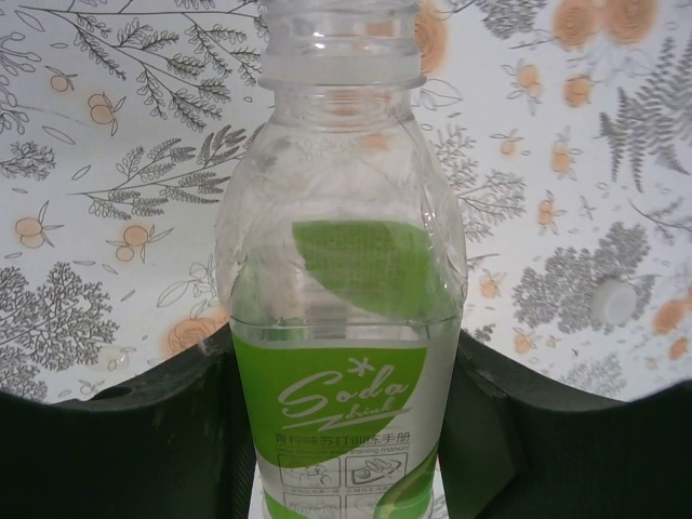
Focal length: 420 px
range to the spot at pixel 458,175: 25.9 cm
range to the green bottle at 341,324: 8.3 cm
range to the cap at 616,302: 32.6 cm
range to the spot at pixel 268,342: 8.5 cm
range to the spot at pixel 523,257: 28.9 cm
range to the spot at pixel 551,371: 32.8 cm
